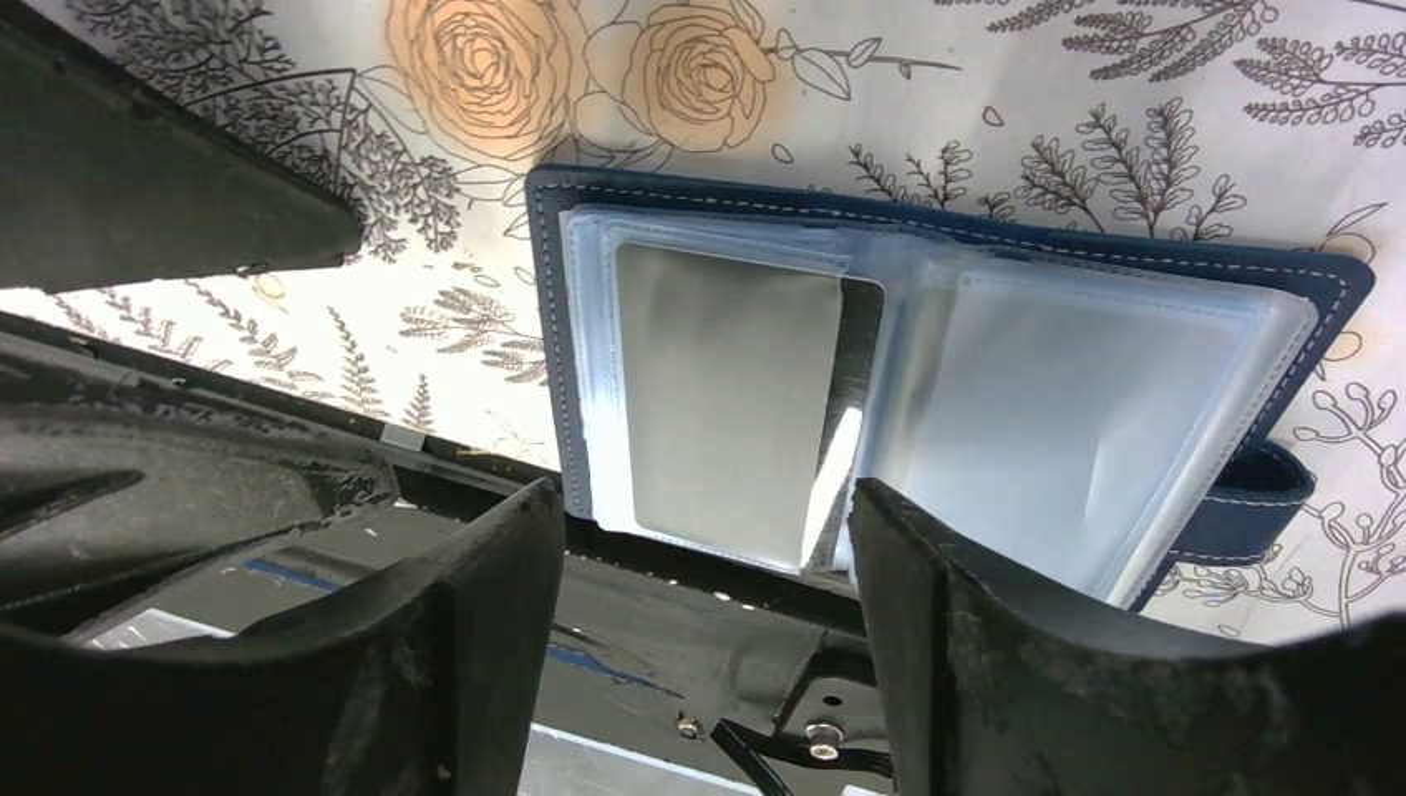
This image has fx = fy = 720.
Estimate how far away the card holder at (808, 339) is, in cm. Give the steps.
True size ≈ 15.7 cm
Edges: (550, 354), (1262, 432)
Size in pixels = √((1262 − 550)² + (432 − 354)²) = 716 px
Distance from the camera = focal length × true size ÷ size in pixels = 720 × 15.7 ÷ 716 = 15.8 cm
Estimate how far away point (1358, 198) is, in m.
0.122
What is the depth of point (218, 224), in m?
0.149
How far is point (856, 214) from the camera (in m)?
0.139
